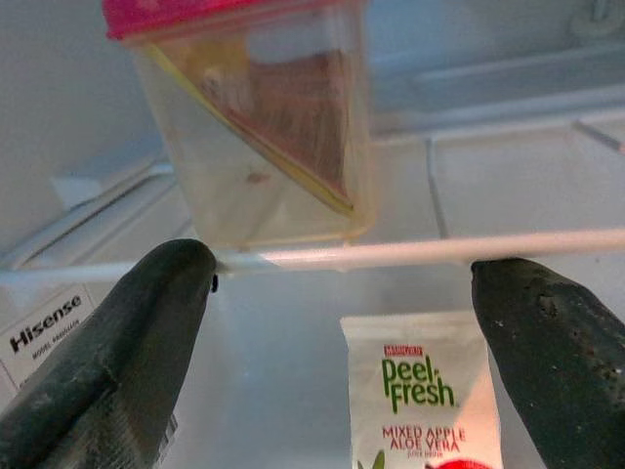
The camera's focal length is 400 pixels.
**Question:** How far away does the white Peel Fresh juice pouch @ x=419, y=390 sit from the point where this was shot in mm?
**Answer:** 181 mm

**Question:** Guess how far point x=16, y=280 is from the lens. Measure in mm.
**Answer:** 143 mm

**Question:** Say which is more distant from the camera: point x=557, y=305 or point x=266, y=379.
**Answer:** point x=266, y=379

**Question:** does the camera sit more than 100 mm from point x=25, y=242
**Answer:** yes

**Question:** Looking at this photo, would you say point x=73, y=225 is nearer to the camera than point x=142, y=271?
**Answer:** no

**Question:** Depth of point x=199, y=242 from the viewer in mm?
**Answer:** 95 mm

